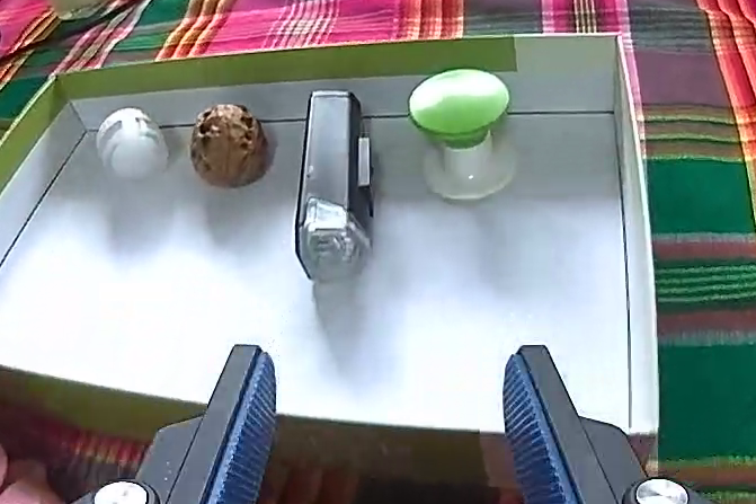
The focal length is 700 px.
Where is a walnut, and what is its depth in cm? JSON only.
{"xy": [228, 150], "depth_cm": 24.5}
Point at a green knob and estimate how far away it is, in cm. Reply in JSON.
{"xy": [453, 109], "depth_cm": 21.9}
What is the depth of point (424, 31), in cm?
31.5
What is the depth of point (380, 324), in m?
0.205
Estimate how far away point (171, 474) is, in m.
0.084
